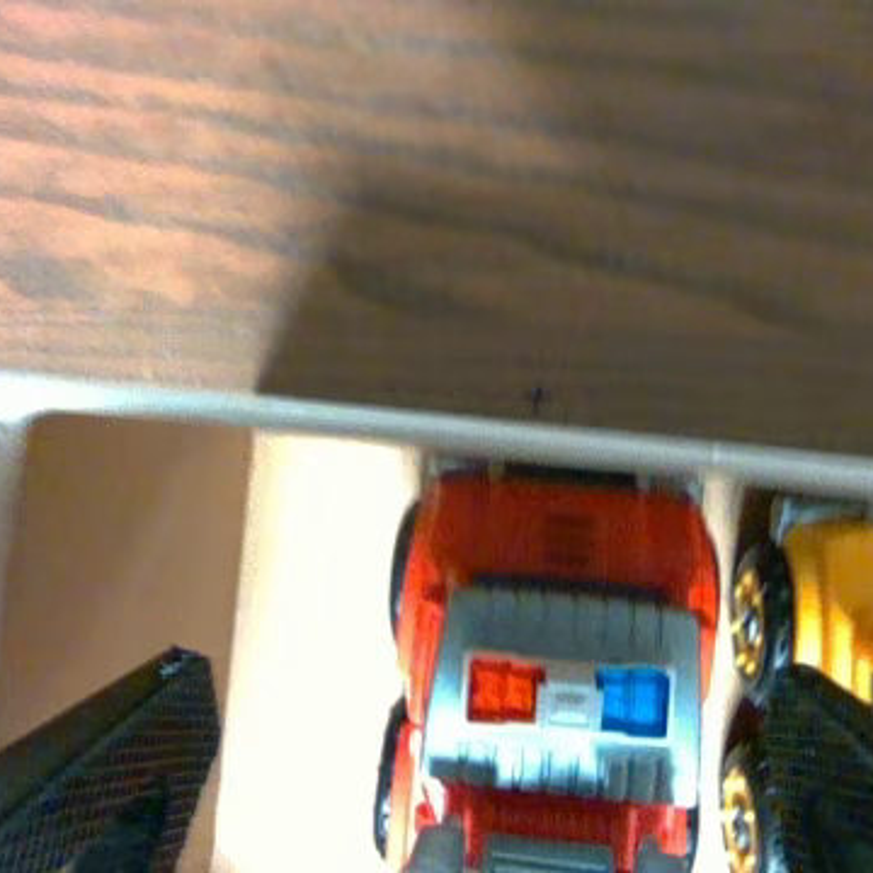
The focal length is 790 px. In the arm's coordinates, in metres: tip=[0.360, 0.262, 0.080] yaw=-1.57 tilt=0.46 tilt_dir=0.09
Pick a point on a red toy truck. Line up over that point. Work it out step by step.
Red toy truck: pixel (554, 585)
Where the gripper would land: (488, 691)
Offset right in the image: about 0.009 m
Offset up in the image: about 0.013 m
Image right, in the arm's axes = (cos(yaw), sin(yaw)) = (cos(-1.57), sin(-1.57)) = (0.001, -1.000)
Image up, in the arm's axes = (-sin(yaw), cos(yaw)) = (1.000, 0.001)
Move = offset right * image right + offset up * image up = 0.009 * (0.001, -1.000) + 0.013 * (1.000, 0.001) = (0.013, -0.009) m
Target = tip + move = (0.360, 0.262) + (0.013, -0.009) = (0.373, 0.253) m
Length of the move = sqrt(0.013^2 + (-0.009)^2) = 0.016 m
Lined up to begin with (within 0.02 m)? 0.016 < 0.02, so yes
